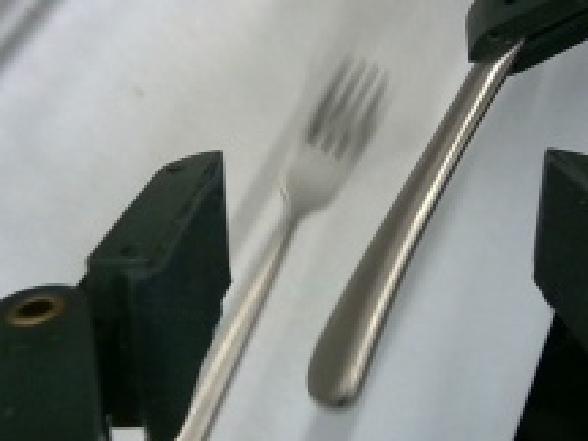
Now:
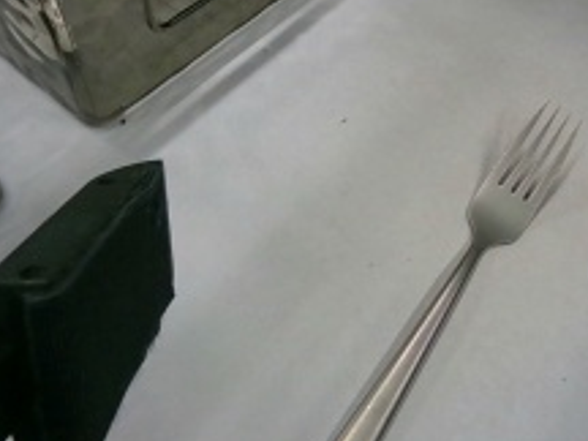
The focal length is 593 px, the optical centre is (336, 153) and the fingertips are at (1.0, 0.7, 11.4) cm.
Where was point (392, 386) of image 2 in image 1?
[214, 381]
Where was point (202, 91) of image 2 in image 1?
out of view
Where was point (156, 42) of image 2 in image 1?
out of view
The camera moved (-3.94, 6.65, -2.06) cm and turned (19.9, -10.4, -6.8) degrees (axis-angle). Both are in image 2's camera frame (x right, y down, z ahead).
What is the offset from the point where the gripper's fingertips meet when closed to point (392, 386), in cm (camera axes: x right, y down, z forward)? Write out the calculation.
Match in image 1: (214, 381)
Lens distortion: small
With the camera's turn undone = (214, 381) rotated by (-19.9, 10.4, 6.8) degrees = (265, 641)
Disparity in y = 641 - 386 = 255 px
Pixels from centre = 641 - 153 = 488 px
Depth = (focal length * move down - pixels from centre * move ahead) / disparity = (593 * 6.65 - 488 * (-2.06)) / 255 = (3943.45 - (-1005.28)) / 255 = 4948.73 / 255 = 19.4 cm
Right of the camera = (x - centre x) * depth / focal length = (392 - 336) * 19.4 / 593 = 1.8 cm
Down from the camera = (y - centre y) * depth / focal length = (386 - 153) * 19.4 / 593 = 7.6 cm
From the fingertips = (right, down, depth) - fingertips = (1.8, 7.6, 19.4) - (1.0, 0.7, 11.4) = (0.8, 6.9, 8.0) cm
Between the fingers? no
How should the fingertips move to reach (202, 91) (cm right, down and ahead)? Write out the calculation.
Match in image 1: out of view, so can't triangulate
Estimated depth ~ 25.9 cm
Right of the camera = (x - centre x) * depth / focal length = (202 - 336) * 25.9 / 593 = -5.9 cm
Down from the camera = (y - centre y) * depth / focal length = (91 - 153) * 25.9 / 593 = -2.7 cm
From the fingertips = (right, down, depth) - fingertips = (-5.9, -2.7, 25.9) - (1.0, 0.7, 11.4) = (-6.9, -3.4, 14.5) cm
Between the fingers? no
